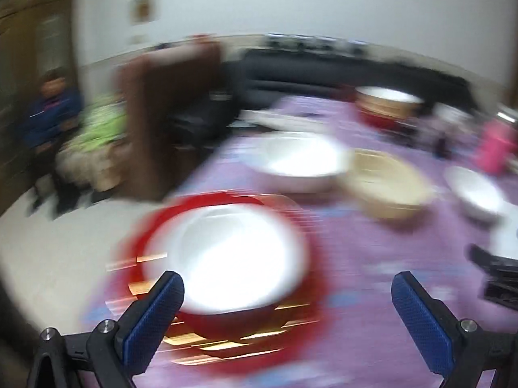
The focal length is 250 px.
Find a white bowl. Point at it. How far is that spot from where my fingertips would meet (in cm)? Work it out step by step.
Where the fingertips would meet: at (287, 264), depth ≈ 13.1 cm
White bowl: at (294, 161), depth ≈ 42.9 cm
Forward = object depth - fingertip depth = 42.9 - 13.1 = 29.8 cm
Right of the fingertips ≈ 1.1 cm
Down from the fingertips ≈ -10.2 cm
Total distance = √(forward² + right² + down²) = √(29.8² + 1.1² + (-10.2)²) = 31.5 cm
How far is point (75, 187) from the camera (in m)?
1.418
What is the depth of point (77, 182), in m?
1.401
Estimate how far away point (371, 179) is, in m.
0.401
